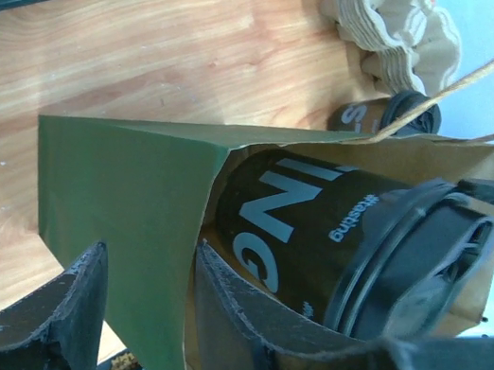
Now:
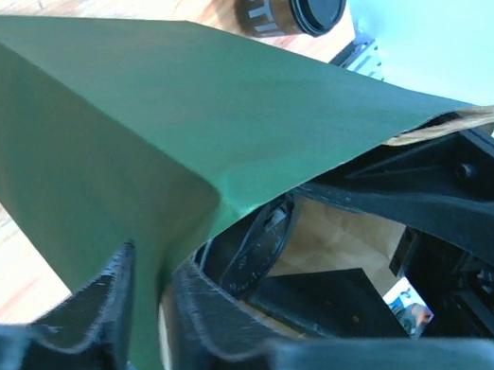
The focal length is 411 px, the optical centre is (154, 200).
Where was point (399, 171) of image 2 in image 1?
hidden
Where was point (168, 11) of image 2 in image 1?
[267, 119]
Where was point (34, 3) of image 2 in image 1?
[158, 100]
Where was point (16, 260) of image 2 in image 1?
hidden
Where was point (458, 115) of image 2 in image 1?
moved
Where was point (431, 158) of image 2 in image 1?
moved
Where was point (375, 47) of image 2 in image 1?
hidden
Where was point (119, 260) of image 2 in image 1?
on the gripper
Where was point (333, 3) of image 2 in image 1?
hidden
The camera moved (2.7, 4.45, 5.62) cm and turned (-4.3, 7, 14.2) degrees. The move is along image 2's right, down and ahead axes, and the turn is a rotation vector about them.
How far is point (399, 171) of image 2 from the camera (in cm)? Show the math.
Match in image 1: hidden, so can't triangulate
Depth ≈ 17.4 cm
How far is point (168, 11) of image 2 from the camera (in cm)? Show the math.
Match in image 1: (267, 119)
Lens distortion: small
Without the rotation = (267, 119) rotated by (4.3, -7, -14.2) degrees = (190, 70)
Parallax in y = 70 − 11 = 59 px
Pixels from centre = 70 − 200 = -130 px
Depth = (focal length × move down − pixels from centre × move ahead) ÷ parallax = (411 × 4.45 − (-130) × 5.62) ÷ 59 = (1828.95 − (-730.6)) ÷ 59 = 2559.55 ÷ 59 = 43.4 cm
